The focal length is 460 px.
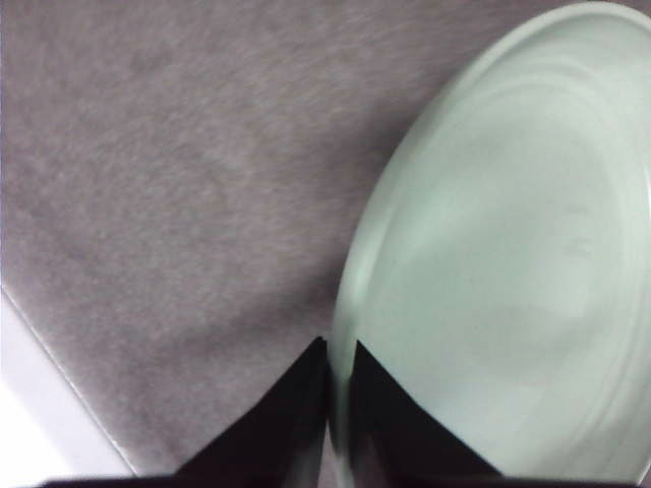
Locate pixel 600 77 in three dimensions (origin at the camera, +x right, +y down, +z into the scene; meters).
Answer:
(0.087, -0.054, 0.152)

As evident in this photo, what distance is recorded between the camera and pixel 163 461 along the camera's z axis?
0.186 meters

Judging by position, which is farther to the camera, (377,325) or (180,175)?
(180,175)

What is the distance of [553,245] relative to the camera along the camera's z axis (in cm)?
16.9

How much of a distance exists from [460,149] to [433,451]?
0.292ft

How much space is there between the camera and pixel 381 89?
17.4 centimetres

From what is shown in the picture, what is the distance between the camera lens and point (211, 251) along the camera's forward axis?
0.173 meters

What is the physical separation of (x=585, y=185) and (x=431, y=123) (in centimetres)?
9.0

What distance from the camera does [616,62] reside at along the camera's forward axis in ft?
0.495

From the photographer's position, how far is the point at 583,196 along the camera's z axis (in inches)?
6.68

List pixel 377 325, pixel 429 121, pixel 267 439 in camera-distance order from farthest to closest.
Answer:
pixel 377 325
pixel 429 121
pixel 267 439

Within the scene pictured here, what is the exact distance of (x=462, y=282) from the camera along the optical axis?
151 millimetres

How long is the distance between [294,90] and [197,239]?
0.214ft

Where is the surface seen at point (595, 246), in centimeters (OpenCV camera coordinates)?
(10.1, 0.2, 17.9)

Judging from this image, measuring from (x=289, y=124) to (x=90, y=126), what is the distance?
0.068 metres

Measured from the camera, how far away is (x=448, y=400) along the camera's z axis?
0.156m

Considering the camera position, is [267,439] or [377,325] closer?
[267,439]

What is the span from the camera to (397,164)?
4.14 inches

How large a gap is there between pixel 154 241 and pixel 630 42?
17.4 cm

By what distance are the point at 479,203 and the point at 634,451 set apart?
13.8 cm

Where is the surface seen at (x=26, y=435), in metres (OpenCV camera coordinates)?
(-0.114, 0.072, 0.171)

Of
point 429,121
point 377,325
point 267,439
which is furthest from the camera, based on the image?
point 377,325

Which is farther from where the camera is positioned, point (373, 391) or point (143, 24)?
point (143, 24)
